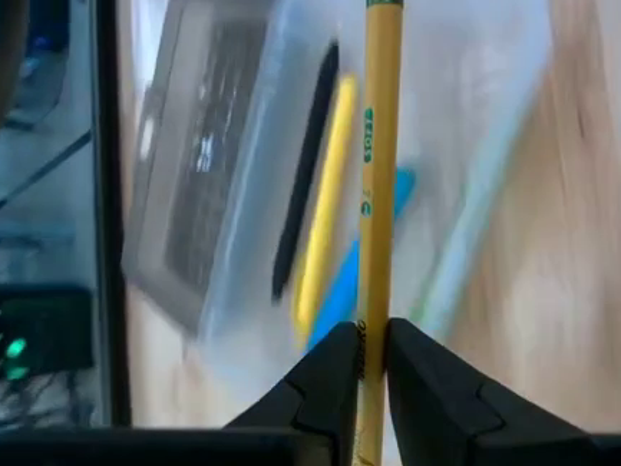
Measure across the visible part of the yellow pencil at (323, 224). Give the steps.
Actual size ≈ 14.2 cm
Edge pixels: (299, 344), (354, 77)
Apparent size = √((354 - 299)² + (344 - 77)²) = 273 px
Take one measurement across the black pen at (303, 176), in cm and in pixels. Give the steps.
Actual size ≈ 14.2 cm
Edge pixels: (275, 300), (335, 41)
Apparent size = √((335 - 275)² + (300 - 41)²) = 266 px
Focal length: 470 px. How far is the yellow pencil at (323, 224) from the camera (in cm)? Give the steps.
Distance = focal length × actual size / apparent size = 470 × 14.2 / 273 = 24.4 cm
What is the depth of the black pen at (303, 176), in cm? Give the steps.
Distance = focal length × actual size / apparent size = 470 × 14.2 / 266 = 25.1 cm
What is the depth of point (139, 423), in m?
0.413
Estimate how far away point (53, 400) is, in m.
2.801
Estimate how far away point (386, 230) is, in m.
0.095
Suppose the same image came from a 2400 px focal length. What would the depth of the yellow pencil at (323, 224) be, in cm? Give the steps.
Distance = focal length × actual size / apparent size = 2400 × 14.2 / 273 = 124.8 cm
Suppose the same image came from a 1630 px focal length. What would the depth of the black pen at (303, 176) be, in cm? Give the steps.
Distance = focal length × actual size / apparent size = 1630 × 14.2 / 266 = 87.0 cm
